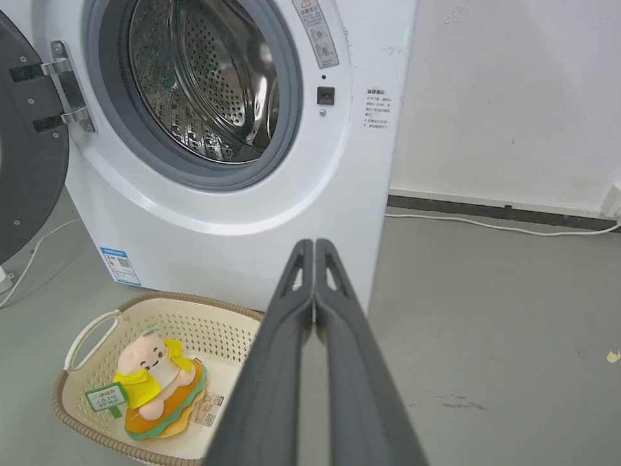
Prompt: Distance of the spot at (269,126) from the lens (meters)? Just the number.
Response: 0.836

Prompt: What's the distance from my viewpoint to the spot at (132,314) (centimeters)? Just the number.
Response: 56.4

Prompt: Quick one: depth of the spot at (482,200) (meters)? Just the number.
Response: 0.981

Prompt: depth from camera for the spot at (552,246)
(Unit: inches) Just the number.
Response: 35.7

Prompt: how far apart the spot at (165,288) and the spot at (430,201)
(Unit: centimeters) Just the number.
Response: 81.5

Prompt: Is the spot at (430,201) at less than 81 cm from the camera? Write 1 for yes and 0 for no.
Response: 0

